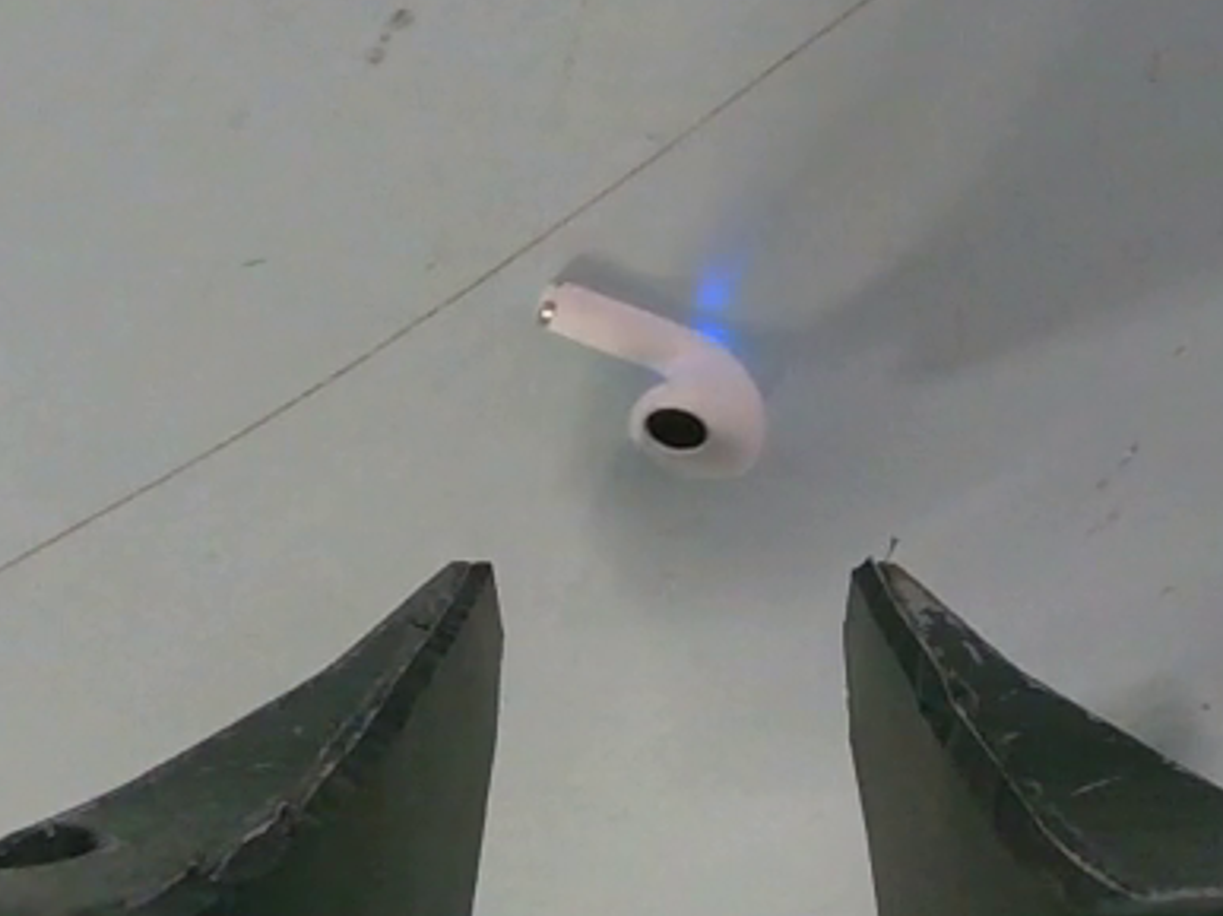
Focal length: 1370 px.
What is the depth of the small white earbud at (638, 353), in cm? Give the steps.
Physical size ~ 3.1 cm
Edges: (571, 286), (750, 465)
Apparent size = sqrt((750 - 571)**2 + (465 - 286)**2) = 253 px
Depth = focal length * physical size / apparent size = 1370 * 3.1 / 253 = 16.8 cm
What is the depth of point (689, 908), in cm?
17.6
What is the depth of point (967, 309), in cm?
17.2
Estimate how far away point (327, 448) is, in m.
0.165
